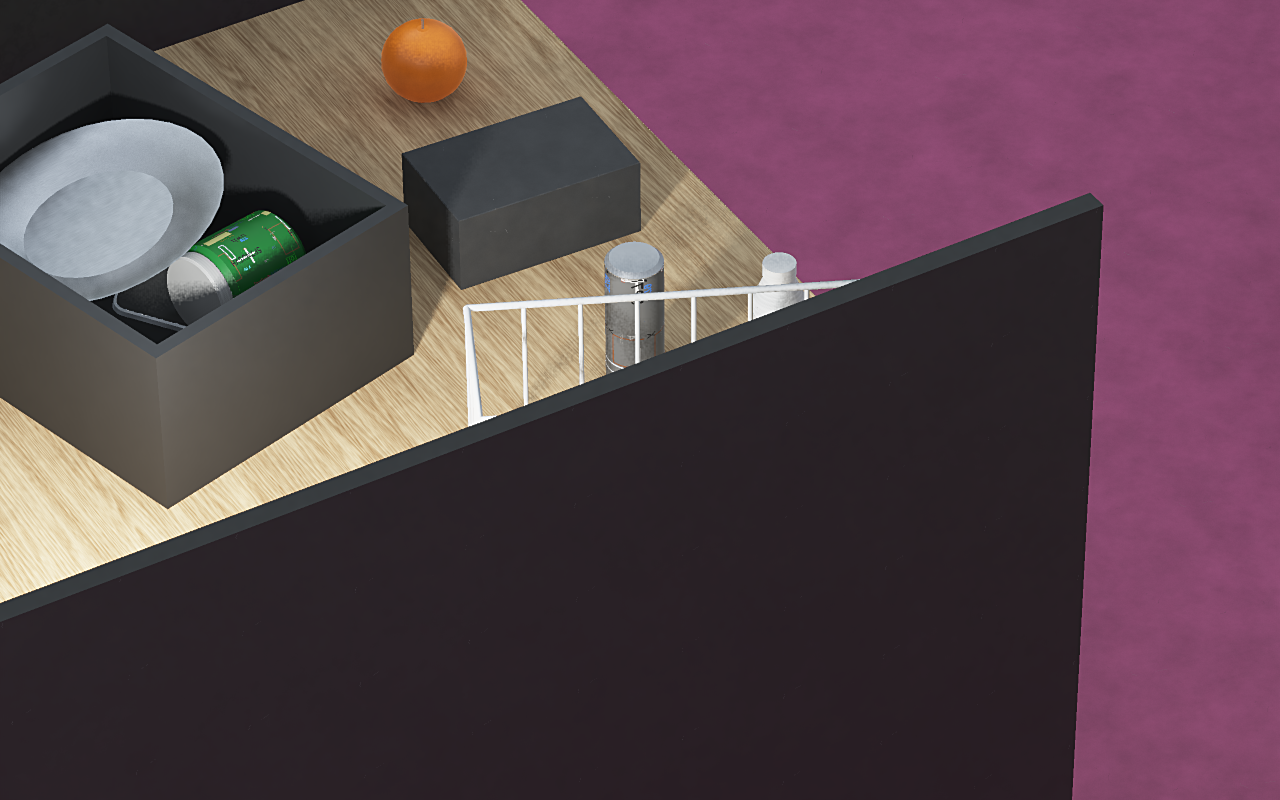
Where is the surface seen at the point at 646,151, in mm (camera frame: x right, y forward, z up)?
(6, 5525, 235)

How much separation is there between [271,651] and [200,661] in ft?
0.211

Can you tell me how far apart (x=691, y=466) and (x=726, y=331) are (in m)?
0.120

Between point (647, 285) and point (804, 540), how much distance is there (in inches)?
15.43

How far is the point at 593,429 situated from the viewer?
4664mm

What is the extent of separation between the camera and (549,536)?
470.7 centimetres

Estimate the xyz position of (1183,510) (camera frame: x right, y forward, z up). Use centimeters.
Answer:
(58.1, 624.6, -11.8)

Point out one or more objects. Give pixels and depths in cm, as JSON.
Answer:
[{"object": "jar", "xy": [231, 263], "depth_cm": 518.0}, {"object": "plate", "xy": [110, 203], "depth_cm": 529.4}]

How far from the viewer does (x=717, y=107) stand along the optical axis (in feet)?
22.356

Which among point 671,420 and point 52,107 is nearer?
point 671,420

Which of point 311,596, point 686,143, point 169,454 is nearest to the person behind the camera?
point 311,596

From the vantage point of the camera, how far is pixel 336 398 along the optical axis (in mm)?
5233

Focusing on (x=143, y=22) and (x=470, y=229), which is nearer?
(x=470, y=229)

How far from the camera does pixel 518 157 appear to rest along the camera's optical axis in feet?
17.666

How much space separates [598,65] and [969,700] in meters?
1.924

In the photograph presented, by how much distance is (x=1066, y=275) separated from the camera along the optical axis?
15.940ft

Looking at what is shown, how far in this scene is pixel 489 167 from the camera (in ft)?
17.628

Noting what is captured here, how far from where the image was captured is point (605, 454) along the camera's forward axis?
4.688 m
